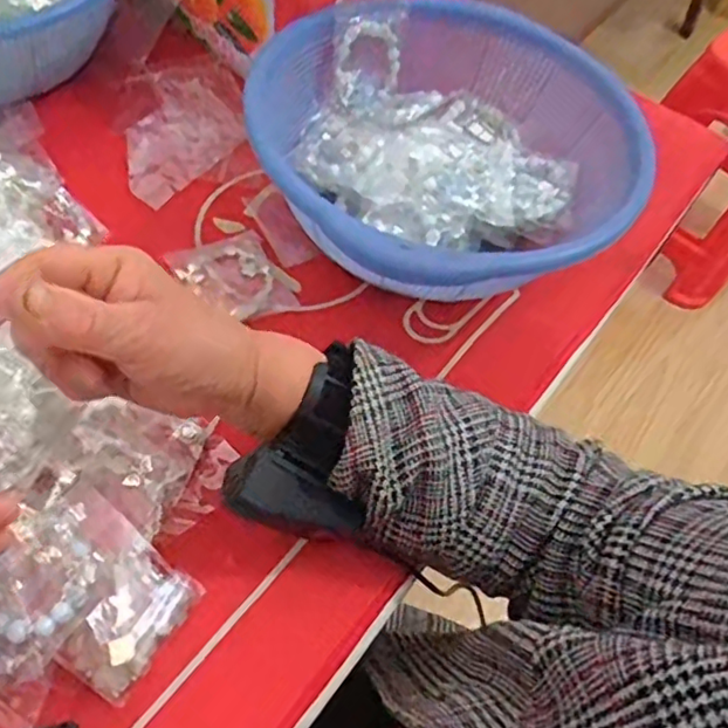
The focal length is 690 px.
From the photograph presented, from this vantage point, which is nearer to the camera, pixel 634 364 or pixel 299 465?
pixel 299 465

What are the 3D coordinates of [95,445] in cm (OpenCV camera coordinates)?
(-14.8, 4.5, 36.8)

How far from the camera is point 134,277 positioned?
11.64 inches

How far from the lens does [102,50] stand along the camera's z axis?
0.56 metres

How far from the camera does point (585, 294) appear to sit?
0.62 meters

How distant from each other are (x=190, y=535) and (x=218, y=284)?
18.1cm

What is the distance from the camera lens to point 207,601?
13.84 inches

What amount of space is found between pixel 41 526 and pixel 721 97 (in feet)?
4.33

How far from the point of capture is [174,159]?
0.52 m

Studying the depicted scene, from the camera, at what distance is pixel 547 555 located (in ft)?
1.14

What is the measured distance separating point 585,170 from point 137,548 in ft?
1.29

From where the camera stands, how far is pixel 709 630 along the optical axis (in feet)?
0.81

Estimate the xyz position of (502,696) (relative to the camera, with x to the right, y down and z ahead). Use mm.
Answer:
(60, 146, 301)

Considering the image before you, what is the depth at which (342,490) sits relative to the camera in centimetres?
33.1

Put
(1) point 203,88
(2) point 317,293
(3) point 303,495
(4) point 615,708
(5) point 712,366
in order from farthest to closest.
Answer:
(5) point 712,366
(1) point 203,88
(2) point 317,293
(3) point 303,495
(4) point 615,708

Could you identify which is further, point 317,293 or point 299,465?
point 317,293

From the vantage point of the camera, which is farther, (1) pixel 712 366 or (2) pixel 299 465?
(1) pixel 712 366

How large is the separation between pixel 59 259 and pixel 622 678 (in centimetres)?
27.0

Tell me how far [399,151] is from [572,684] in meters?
0.35

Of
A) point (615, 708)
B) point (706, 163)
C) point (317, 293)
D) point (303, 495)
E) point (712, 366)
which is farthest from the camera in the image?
point (712, 366)

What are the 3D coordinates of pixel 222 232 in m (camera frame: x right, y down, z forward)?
(-0.104, -0.096, 0.500)

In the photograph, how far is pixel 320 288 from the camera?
18.82 inches

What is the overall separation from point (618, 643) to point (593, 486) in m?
0.11
